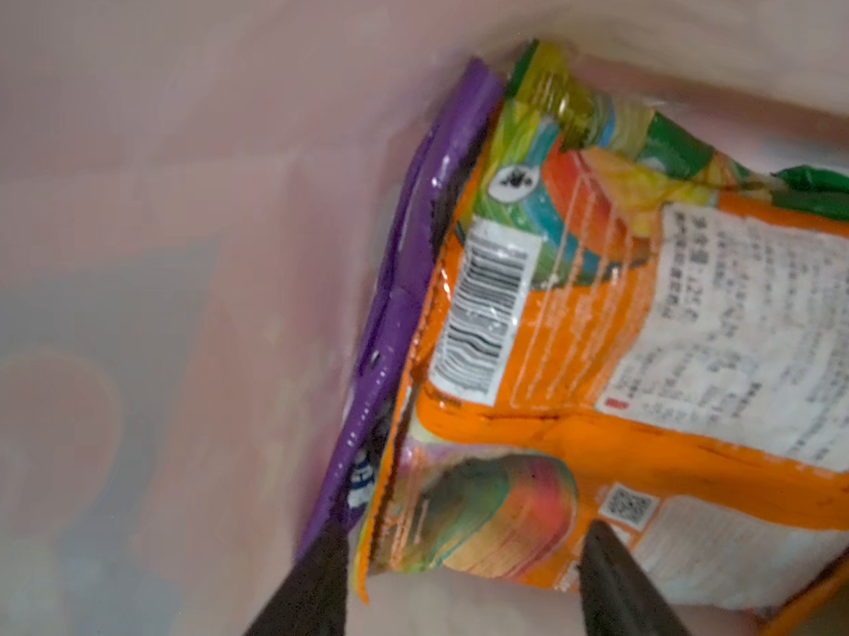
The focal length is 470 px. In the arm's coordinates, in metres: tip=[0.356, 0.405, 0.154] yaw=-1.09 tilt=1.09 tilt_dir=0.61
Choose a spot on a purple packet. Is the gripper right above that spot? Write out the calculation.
Purple packet: pixel (449, 149)
Going straight down, the gripper lands at: (508, 570)
Gap right in the picture: about 0.007 m, after correcting for the viewing angle (in raw pixels, the point is left of the landing spot)
Gap up in the picture: about 0.065 m
Picture right, in the arm's axes = (cos(yaw), sin(yaw)) = (cos(-1.09), sin(-1.09)) = (0.462, -0.887)
Picture up, in the arm's axes = (-sin(yaw), cos(yaw)) = (0.887, 0.462)
Move = gap right * picture right + gap up * picture up = 0.007 * (0.462, -0.887) + 0.065 * (0.887, 0.462) = (0.061, 0.024) m
Goal = tip + move = (0.356, 0.405) + (0.061, 0.024) = (0.417, 0.429) m
Distance to move = sqrt(0.061^2 + 0.024^2) = 0.066 m
Lined up (within 0.02 m)? 0.066 >= 0.02, so no
